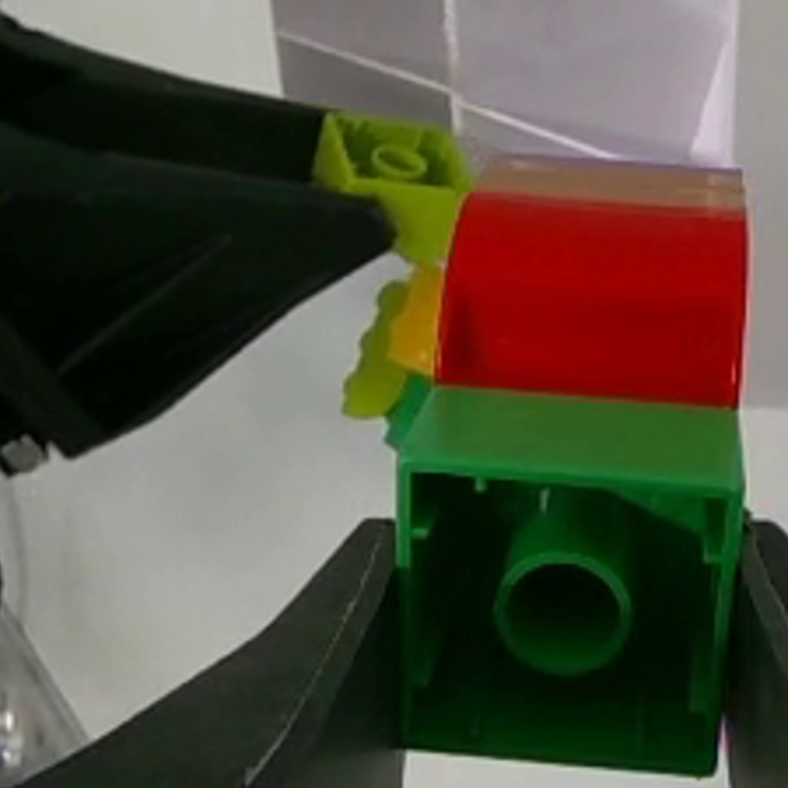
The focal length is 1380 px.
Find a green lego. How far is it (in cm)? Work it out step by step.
Position in the image: (572, 527)
Opposite edges: (547, 762), (577, 395)
Size in the image = √((577 - 547)² + (762 - 395)²) = 368 px
Physical size ≈ 3.6 cm
Depth = focal length × physical size / size in the image = 1380 × 3.6 / 368 = 13.5 cm
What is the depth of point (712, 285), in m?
0.143
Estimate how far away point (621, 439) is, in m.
0.132
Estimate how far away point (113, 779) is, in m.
0.079
